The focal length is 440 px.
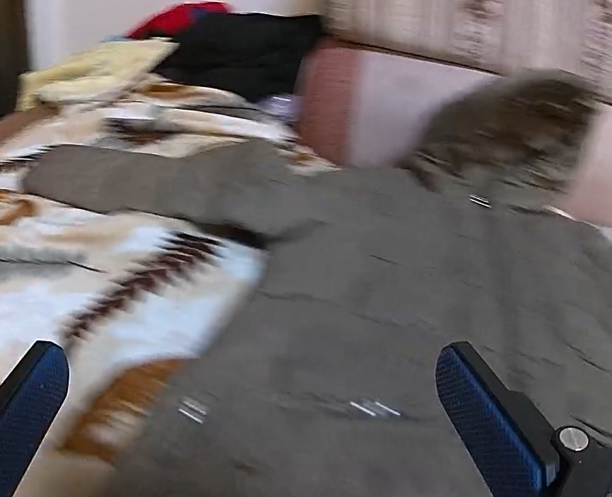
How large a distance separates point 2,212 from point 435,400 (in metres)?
0.54

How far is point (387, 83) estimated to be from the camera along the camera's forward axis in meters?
0.71

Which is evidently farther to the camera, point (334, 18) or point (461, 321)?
point (334, 18)

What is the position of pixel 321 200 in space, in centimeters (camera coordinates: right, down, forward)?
(1.9, -5.7, 51.9)

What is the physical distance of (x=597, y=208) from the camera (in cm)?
68.3

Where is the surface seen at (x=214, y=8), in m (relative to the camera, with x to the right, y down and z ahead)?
(-0.206, -0.567, 0.902)

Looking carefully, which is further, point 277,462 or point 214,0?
point 214,0

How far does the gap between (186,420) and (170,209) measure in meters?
0.28

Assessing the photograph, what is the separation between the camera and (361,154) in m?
0.74

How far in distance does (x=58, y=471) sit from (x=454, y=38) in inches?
32.02

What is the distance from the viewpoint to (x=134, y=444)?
9.52 inches

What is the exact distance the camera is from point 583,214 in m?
0.69

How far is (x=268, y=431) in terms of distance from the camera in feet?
0.92

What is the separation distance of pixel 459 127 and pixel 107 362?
1.736 feet

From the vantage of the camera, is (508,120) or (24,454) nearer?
(24,454)

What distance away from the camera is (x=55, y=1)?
98.5 cm

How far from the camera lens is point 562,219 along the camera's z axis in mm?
603

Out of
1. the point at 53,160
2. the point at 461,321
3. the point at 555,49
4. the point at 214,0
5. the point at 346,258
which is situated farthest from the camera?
the point at 214,0

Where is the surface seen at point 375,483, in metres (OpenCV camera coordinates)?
(0.049, 0.155, 0.257)

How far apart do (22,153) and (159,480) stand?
599mm

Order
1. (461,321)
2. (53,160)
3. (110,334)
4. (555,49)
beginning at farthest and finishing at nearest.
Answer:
(555,49)
(53,160)
(461,321)
(110,334)

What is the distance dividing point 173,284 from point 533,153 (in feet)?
1.90

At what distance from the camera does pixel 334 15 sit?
709 mm
